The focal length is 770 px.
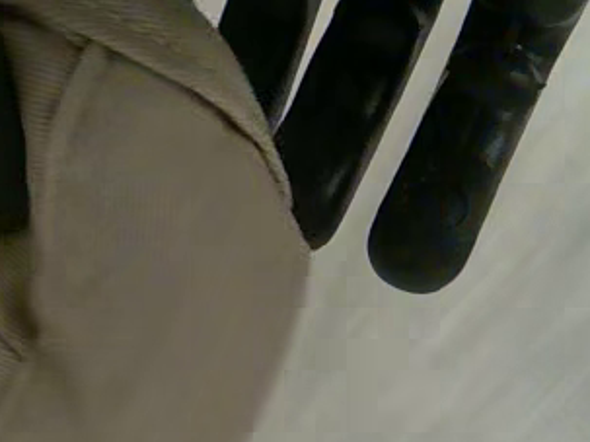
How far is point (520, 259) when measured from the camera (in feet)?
1.70

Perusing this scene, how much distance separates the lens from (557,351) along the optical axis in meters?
0.49

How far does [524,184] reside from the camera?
0.53 meters

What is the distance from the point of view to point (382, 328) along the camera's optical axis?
1.723 ft

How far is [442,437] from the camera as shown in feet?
1.62

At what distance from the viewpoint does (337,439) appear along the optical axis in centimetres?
51.0

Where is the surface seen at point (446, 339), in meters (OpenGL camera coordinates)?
(0.097, -0.078, -0.513)

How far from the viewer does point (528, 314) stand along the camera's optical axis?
0.51 metres

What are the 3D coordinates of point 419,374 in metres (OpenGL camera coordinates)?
(0.080, -0.101, -0.510)

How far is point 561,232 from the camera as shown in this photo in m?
0.52

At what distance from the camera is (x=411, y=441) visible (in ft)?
1.64

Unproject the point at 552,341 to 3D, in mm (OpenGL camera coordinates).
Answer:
(157, -76, -496)
